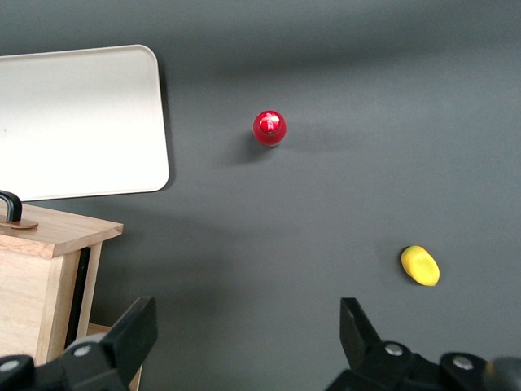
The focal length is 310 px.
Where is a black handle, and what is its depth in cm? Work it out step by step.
Location: (13, 203)
Edge pixels: (10, 193), (10, 221)
Apparent span = 221 − 193 = 28 px
Actual span ≈ 3.2 cm
Distance = focal length × actual span / apparent span = 310 × 3.2 / 28 = 35.4 cm
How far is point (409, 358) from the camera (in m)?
0.091
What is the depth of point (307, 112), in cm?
59.0
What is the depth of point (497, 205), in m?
0.610
